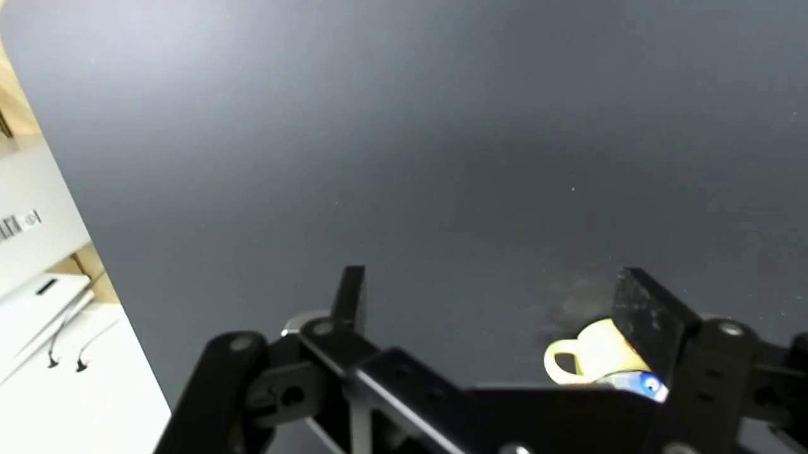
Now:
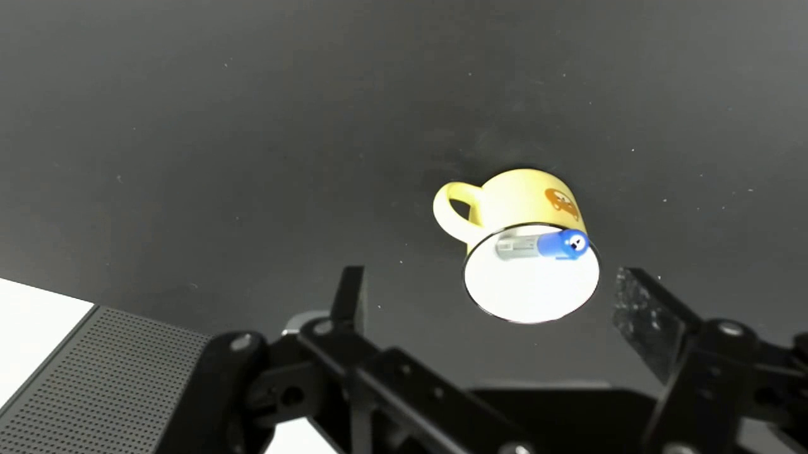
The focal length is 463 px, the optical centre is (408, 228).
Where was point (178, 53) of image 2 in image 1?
hidden
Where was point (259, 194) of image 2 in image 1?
hidden
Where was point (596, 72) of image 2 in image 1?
[634, 247]
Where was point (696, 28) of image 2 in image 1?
[693, 208]
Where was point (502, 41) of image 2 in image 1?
[560, 245]
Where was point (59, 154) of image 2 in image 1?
hidden
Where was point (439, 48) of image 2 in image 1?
[519, 258]
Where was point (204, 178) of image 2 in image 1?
hidden
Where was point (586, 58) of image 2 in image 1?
[622, 241]
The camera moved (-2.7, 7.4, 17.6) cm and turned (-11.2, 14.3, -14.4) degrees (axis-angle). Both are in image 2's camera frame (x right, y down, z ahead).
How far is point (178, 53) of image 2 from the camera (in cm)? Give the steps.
In image 1: hidden, so can't triangulate
Depth ≈ 34.8 cm
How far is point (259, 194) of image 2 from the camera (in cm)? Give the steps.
In image 1: hidden, so can't triangulate
Depth ≈ 42.3 cm
